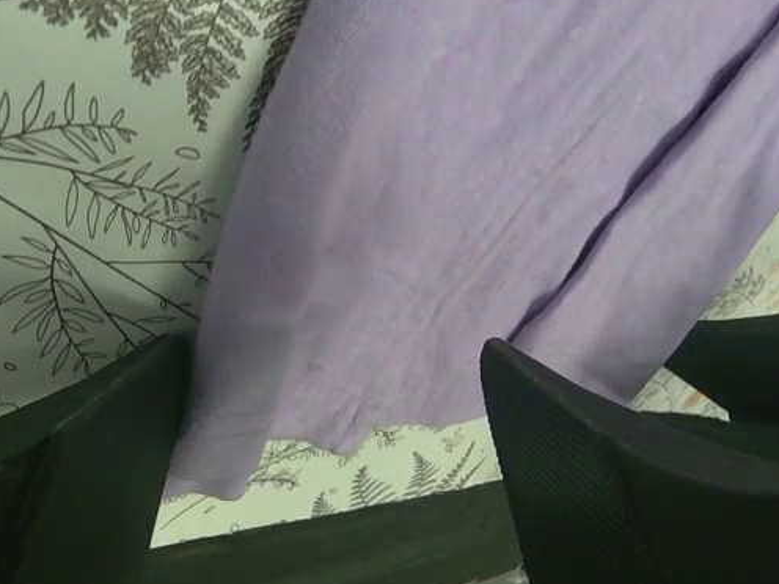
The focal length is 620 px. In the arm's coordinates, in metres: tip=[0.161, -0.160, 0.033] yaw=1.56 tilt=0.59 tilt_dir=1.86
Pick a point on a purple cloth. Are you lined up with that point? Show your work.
Purple cloth: at (504, 49)
Where the gripper would land: (305, 321)
Error right in the image: about 0.057 m
Error up in the image: about 0.058 m
Image right, in the arm's axes = (cos(yaw), sin(yaw)) = (cos(1.56), sin(1.56)) = (0.011, 1.000)
Image up, in the arm's axes = (-sin(yaw), cos(yaw)) = (-1.000, 0.011)
Move = error right * image right + error up * image up = 0.057 * (0.011, 1.000) + 0.058 * (-1.000, 0.011) = (-0.057, 0.058) m
Target = tip + move = (0.161, -0.160) + (-0.057, 0.058) = (0.104, -0.102) m
Length of the move = sqrt((-0.057)^2 + 0.058^2) = 0.081 m
Lined up (within 0.02 m)? 0.081 >= 0.02, so no
